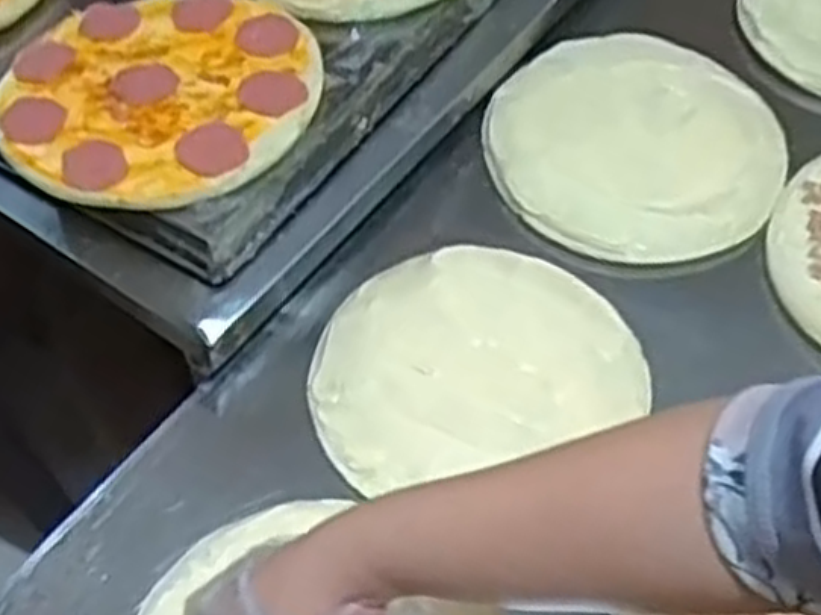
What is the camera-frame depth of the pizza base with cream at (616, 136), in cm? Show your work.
Edge pixels: (482, 149), (788, 149)
Actual span across the line of sight ~ 21.4 cm
Apparent span = 788 - 482 = 306 px
Focal length ~ 1050 px
Depth = focal length * actual span / apparent span = 1050 * 21.4 / 306 = 73.4 cm
